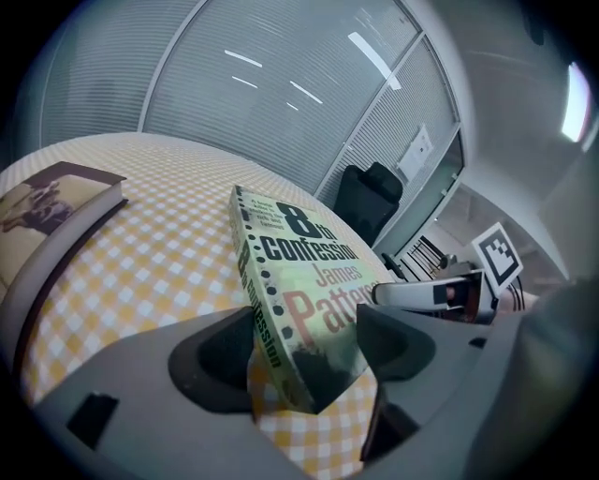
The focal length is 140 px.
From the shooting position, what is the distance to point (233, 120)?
51.6cm

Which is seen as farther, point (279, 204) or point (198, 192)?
point (198, 192)

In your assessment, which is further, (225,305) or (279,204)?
(279,204)

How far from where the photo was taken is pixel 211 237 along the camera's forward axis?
144mm

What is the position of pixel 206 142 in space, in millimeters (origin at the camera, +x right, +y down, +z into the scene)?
(-462, -477, 531)

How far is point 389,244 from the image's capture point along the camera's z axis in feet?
7.121

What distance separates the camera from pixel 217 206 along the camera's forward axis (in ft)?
0.631

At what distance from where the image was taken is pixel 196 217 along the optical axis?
0.152 meters

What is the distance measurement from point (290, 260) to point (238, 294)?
5.6cm

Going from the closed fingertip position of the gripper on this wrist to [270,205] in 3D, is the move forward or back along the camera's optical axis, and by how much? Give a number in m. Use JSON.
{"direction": "forward", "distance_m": 0.040}

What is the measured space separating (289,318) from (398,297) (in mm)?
109

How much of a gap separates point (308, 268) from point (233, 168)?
1.354 feet

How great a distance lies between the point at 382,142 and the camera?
0.800 meters

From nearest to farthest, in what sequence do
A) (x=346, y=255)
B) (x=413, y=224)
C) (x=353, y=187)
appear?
(x=346, y=255) < (x=353, y=187) < (x=413, y=224)

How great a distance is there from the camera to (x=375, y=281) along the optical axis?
0.594ft

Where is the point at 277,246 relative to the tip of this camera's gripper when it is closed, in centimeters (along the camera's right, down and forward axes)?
(-2.7, -4.8, 0.5)

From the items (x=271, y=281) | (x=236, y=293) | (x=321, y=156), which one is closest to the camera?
(x=271, y=281)

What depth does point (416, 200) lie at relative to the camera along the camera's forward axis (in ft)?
6.006

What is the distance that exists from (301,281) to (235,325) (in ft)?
0.177

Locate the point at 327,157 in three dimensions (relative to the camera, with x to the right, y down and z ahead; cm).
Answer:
(15.9, -50.6, 78.4)

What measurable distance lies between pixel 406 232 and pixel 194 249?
2627 mm

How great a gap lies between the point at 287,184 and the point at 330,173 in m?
0.444

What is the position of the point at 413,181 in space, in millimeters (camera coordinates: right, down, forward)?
(1119, -583, 1133)

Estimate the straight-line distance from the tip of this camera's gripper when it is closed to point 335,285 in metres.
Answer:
0.031

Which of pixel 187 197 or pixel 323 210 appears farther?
pixel 323 210

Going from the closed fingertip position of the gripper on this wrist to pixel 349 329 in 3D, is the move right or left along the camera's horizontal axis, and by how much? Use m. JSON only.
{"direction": "right", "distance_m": 0.036}

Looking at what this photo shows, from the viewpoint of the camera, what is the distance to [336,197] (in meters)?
0.997
